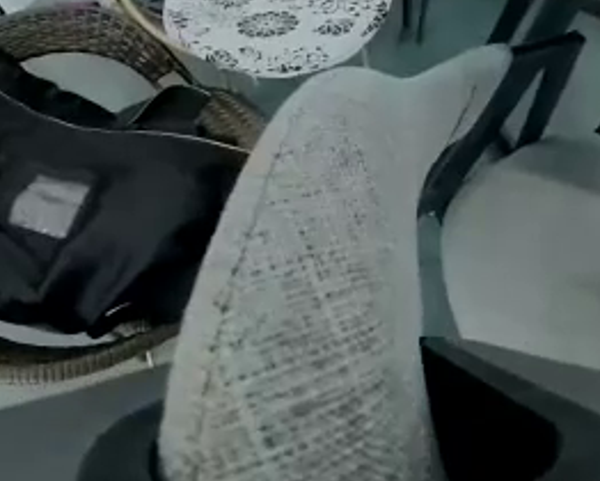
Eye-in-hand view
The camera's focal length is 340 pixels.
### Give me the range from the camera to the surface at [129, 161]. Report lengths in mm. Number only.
443

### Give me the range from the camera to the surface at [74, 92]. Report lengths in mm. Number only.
517

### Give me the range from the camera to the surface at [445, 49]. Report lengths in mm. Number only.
1022

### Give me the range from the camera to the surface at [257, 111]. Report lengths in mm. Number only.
534

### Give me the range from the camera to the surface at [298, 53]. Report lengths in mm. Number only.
485

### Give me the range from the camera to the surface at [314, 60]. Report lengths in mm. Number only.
490

